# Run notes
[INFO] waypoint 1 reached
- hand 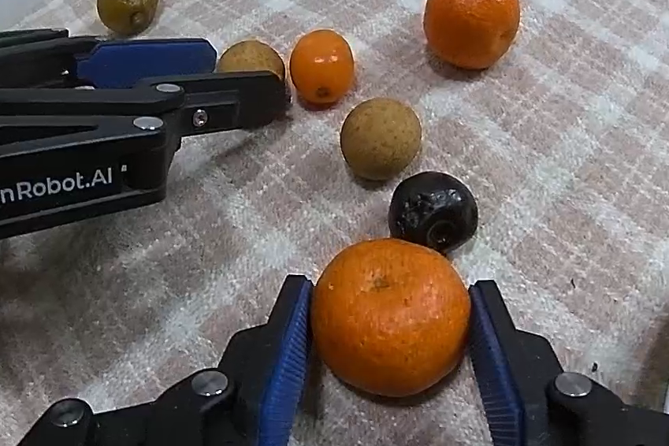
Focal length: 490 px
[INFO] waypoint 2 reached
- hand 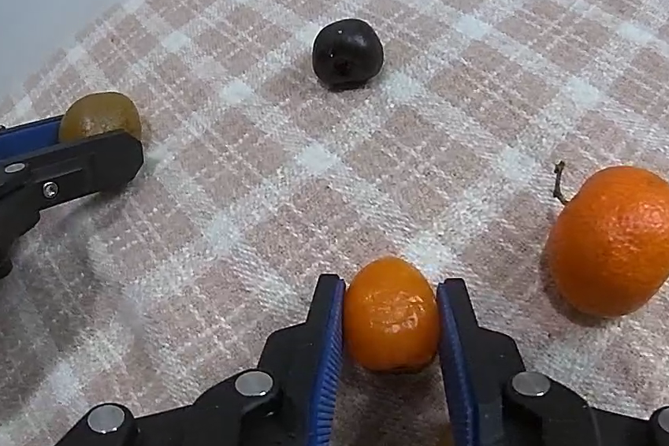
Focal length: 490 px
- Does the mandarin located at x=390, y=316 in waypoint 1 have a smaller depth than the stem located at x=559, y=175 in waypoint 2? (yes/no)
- yes
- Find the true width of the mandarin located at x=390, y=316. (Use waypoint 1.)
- 3.6cm
